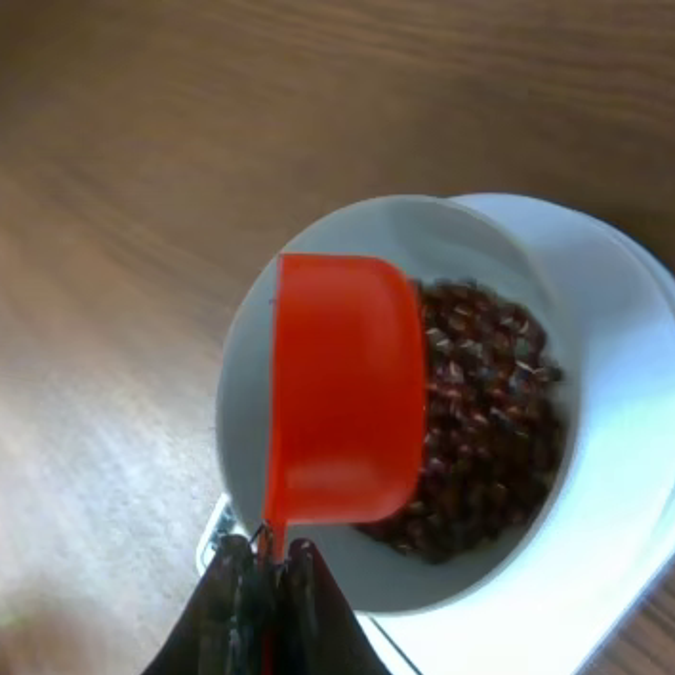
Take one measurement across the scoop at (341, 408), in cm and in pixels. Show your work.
Real size ≈ 2.5 cm
Opposite edges: (271, 404), (424, 413)
Size in pixels = √((424 − 271)² + (413 − 404)²) = 153 px
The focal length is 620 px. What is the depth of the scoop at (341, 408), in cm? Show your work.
Depth = focal length × real size ÷ size in pixels = 620 × 2.5 ÷ 153 = 10.1 cm
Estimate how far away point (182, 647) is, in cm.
6.2
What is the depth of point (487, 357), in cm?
19.7
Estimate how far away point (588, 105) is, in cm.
23.9
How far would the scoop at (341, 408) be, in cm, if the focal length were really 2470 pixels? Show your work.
Depth = focal length × real size ÷ size in pixels = 2470 × 2.5 ÷ 153 = 40.4 cm
